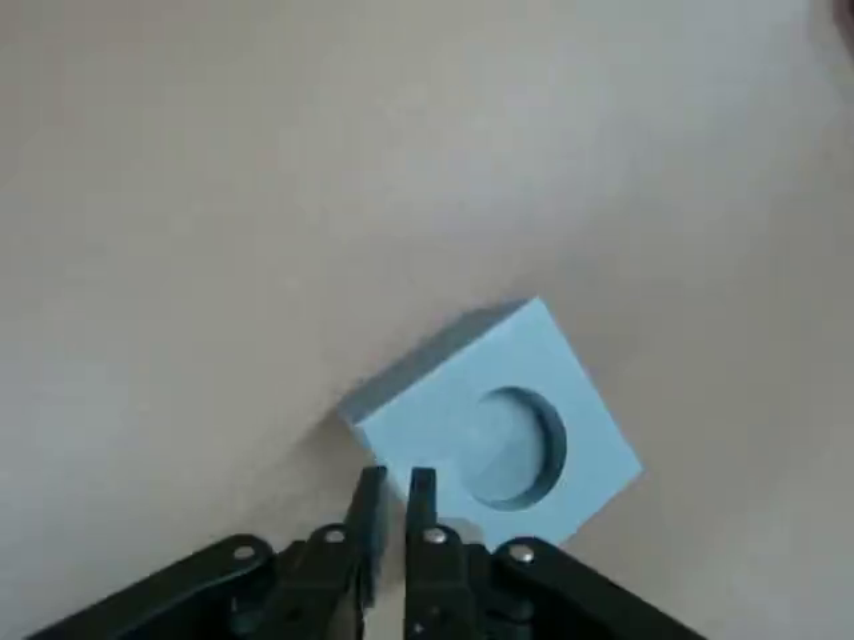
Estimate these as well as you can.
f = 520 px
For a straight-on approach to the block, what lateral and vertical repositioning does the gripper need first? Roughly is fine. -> Right by 35 millimeters, up by 10 millimeters
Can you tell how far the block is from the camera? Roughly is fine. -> 221 millimeters
